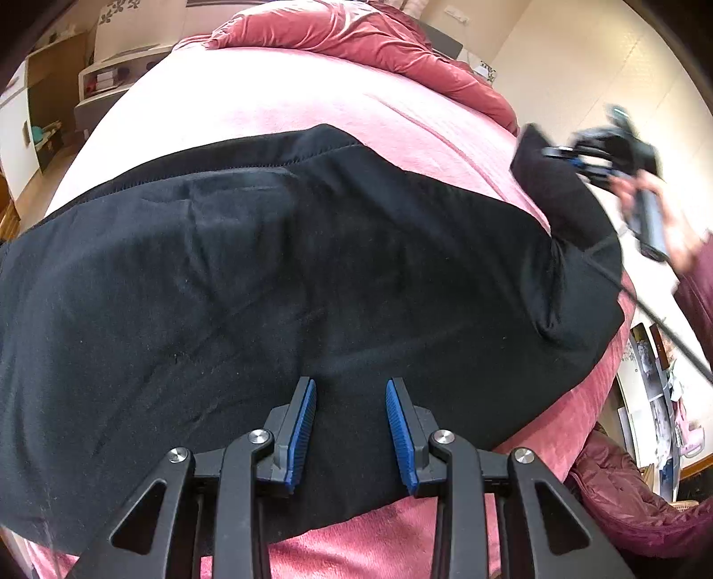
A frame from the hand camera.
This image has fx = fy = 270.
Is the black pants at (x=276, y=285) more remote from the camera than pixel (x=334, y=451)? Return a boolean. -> true
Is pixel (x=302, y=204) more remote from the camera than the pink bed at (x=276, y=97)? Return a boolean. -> false
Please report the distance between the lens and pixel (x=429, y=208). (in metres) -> 0.214 m
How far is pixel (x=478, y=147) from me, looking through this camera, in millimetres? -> 481 mm
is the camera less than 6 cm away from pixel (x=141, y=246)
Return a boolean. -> false
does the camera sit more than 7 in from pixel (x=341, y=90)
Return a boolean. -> true
